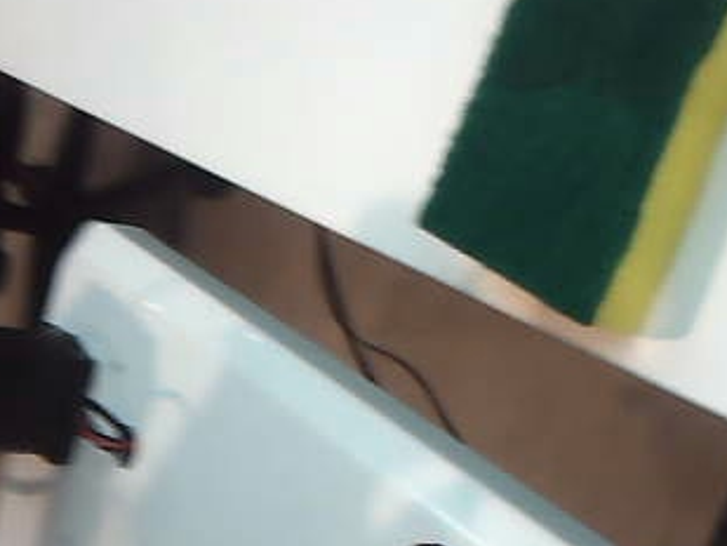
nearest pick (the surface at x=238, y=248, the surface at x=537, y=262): the surface at x=537, y=262
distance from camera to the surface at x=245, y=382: 43 cm
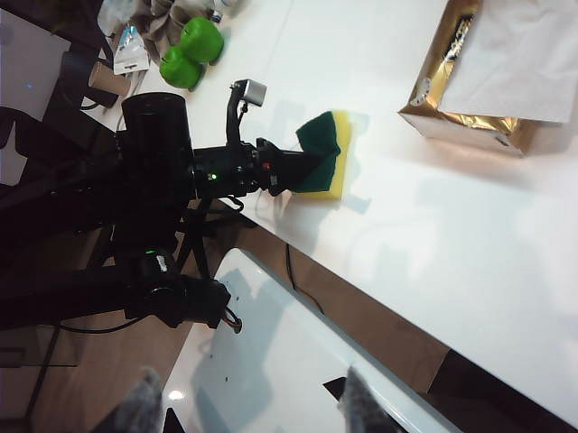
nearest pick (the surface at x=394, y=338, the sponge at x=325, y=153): the sponge at x=325, y=153
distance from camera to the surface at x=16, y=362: 345 cm
